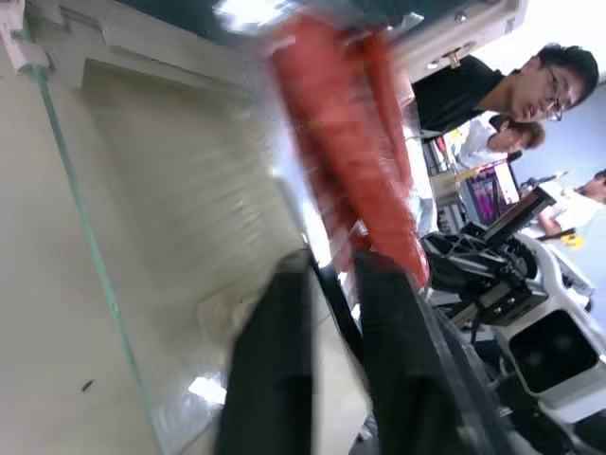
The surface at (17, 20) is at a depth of 12.7 centimetres.
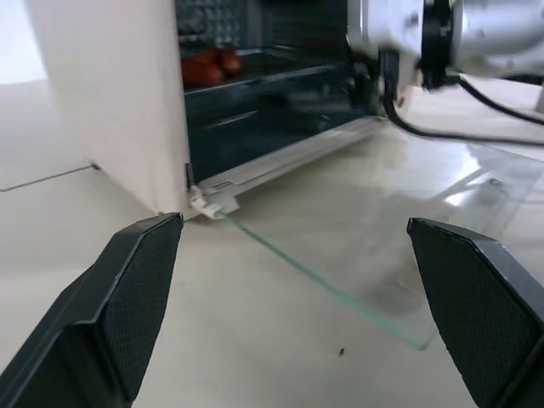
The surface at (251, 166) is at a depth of 23.7 centimetres.
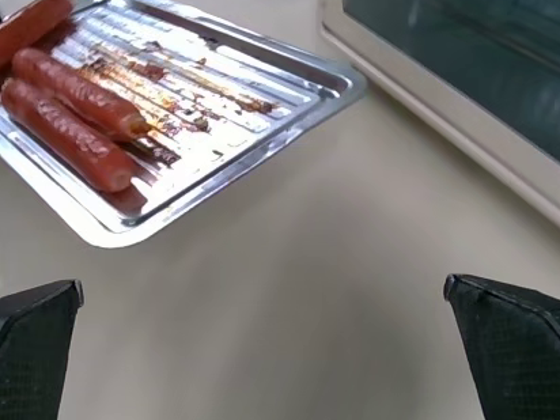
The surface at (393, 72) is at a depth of 33.2 centimetres.
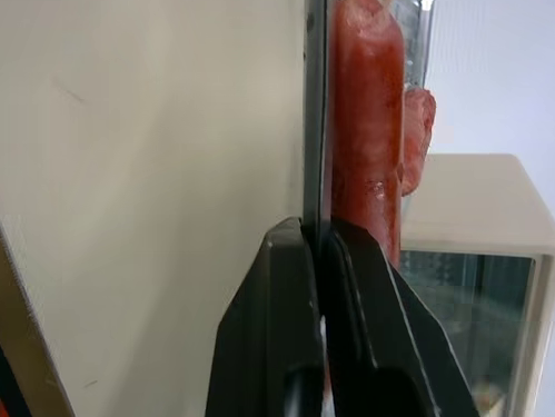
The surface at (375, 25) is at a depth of 9.4 centimetres.
